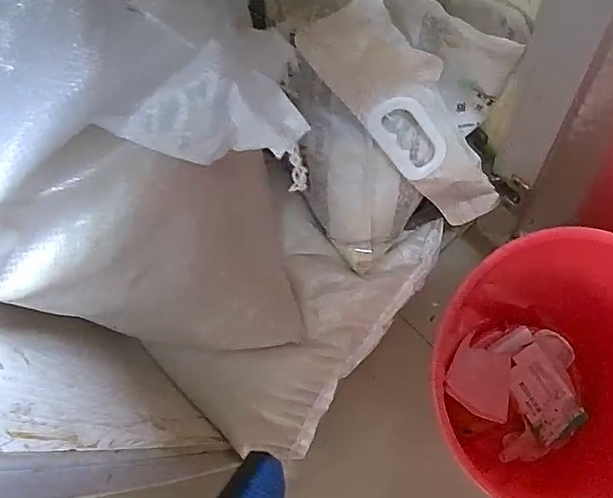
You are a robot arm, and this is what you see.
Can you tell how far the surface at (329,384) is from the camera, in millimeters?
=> ~435mm
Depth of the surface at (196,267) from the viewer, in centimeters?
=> ~29cm
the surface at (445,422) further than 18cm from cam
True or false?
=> true
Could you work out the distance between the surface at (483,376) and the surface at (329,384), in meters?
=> ~0.17m
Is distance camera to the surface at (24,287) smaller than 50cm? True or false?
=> true
